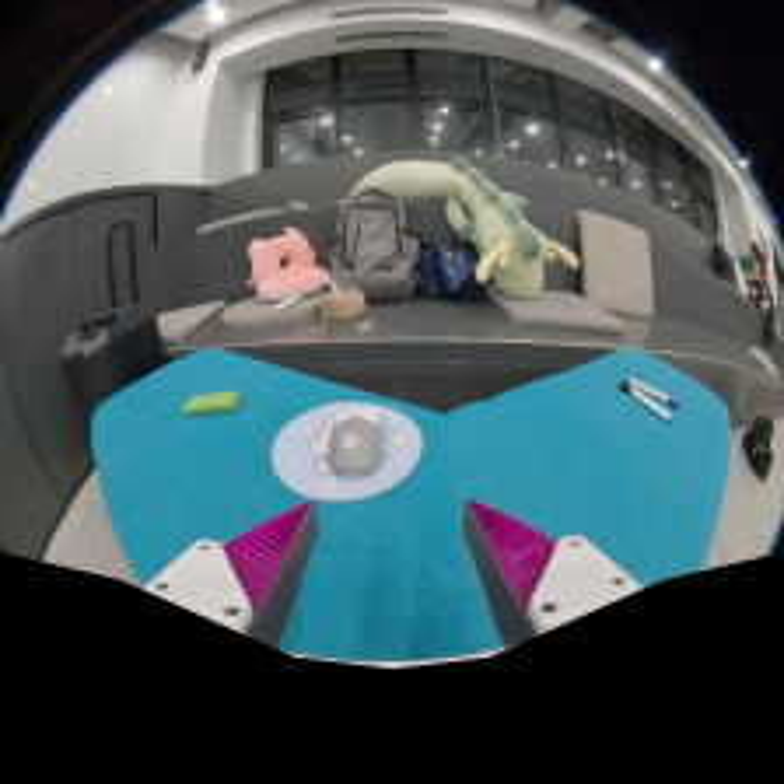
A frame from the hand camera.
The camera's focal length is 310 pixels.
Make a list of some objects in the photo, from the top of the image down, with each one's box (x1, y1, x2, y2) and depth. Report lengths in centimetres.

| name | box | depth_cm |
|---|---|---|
| green dragon plush toy | [350, 158, 578, 298] | 86.4 |
| gray backpack | [329, 189, 420, 301] | 102.4 |
| beige cushion | [578, 210, 654, 318] | 101.4 |
| pink plush pillow | [248, 228, 326, 301] | 114.6 |
| beige cushion | [486, 284, 626, 336] | 90.3 |
| beige cushion | [158, 301, 228, 346] | 89.8 |
| green eraser | [182, 392, 242, 416] | 46.7 |
| round blue mouse pad | [270, 402, 424, 500] | 37.6 |
| gray computer mouse | [326, 416, 385, 476] | 33.7 |

